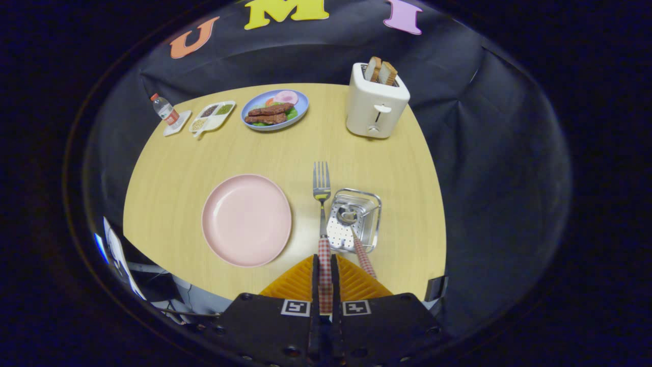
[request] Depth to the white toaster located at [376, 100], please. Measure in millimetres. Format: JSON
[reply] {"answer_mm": 280}
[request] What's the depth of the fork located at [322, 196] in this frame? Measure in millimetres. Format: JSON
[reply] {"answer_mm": 187}
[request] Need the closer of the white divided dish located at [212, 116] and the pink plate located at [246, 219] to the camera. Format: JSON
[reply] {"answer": "pink plate"}
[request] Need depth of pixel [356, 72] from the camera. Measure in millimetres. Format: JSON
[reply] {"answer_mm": 294}
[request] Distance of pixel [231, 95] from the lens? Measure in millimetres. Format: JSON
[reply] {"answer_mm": 467}
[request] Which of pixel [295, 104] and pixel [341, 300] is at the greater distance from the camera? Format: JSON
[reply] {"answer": "pixel [295, 104]"}
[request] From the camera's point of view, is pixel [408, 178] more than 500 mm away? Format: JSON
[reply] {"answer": false}
